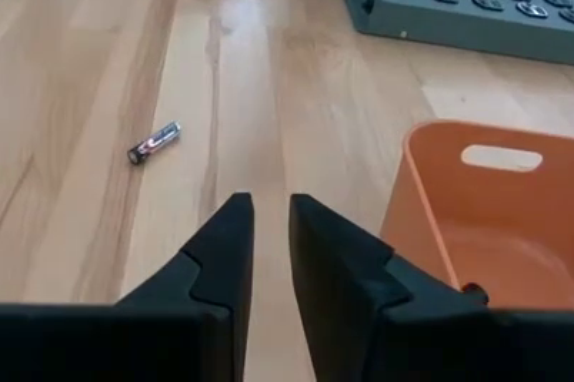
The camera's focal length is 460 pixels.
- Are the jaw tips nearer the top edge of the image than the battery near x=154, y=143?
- No.
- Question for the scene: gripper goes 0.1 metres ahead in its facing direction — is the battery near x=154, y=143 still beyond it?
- Yes.
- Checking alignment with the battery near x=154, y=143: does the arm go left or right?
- Left.
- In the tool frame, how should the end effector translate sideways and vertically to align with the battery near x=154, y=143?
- 0.060 metres to the left and 0.063 metres down.
